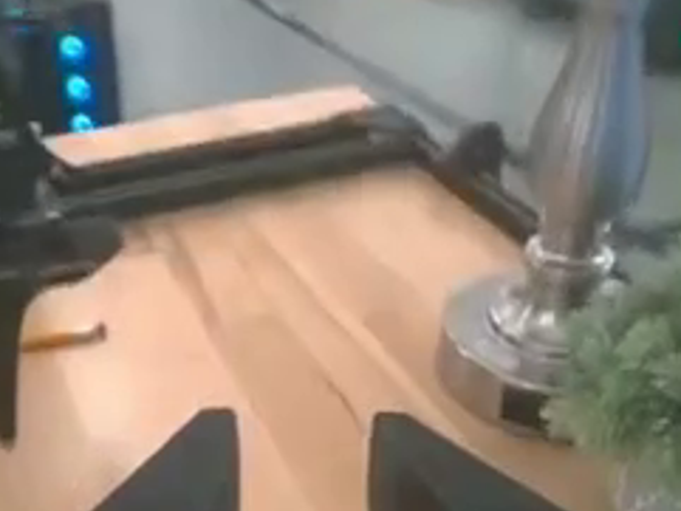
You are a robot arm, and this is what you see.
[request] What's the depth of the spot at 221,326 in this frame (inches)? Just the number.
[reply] 23.6
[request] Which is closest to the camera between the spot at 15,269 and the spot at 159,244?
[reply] spot at 15,269
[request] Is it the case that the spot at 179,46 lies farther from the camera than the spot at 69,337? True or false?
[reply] true
